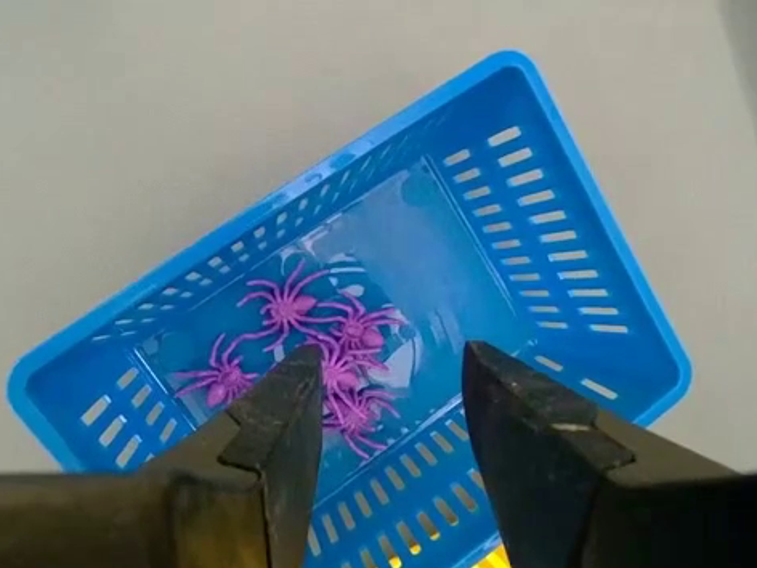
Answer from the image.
- Is the blue tray at (576, 289) within 2 inches of the gripper's line of approach? True or false?
- false
